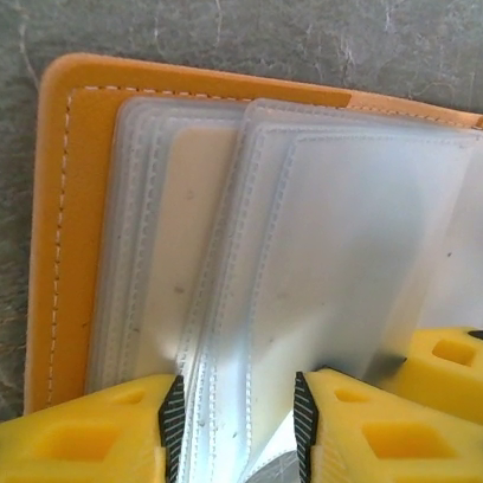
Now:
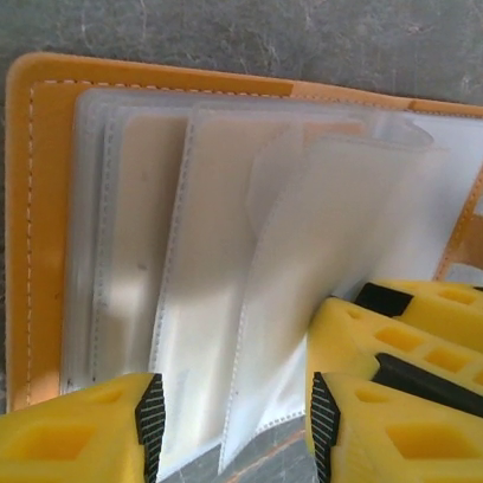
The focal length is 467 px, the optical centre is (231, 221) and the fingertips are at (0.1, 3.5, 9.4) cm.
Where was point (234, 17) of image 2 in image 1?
[312, 18]
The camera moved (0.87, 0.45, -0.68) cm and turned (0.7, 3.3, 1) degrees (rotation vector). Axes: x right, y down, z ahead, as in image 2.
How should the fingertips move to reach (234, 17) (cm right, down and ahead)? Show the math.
Match in image 1: (312, 18)
Lens distortion: small
Corrected for the turn = (312, 18) rotated by (-0.7, -3.3, -1) degrees = (281, 25)
Shift in x = 281 - 234 = 47 px
Pixels from centre = 281 - 231 = 50 px
Depth = (focal length × move right - pixels from centre × move ahead) / shift = (467 × 0.87 - 50 × (-0.68)) / 47 = (406.29 - (-34)) / 47 = 440.29 / 47 = 9.4 cm
Right of the camera = (x - centre x) × depth / focal length = (234 - 231) × 9.4 / 467 = 0.1 cm
Down from the camera = (y - centre y) × depth / focal length = (17 - 221) × 9.4 / 467 = -4.1 cm
From the fingertips = (right, down, depth) - fingertips = (0.1, -4.1, 9.4) - (0.1, 3.5, 9.4) = (0.0, -7.6, 0.0) cm
Between the fingers? no
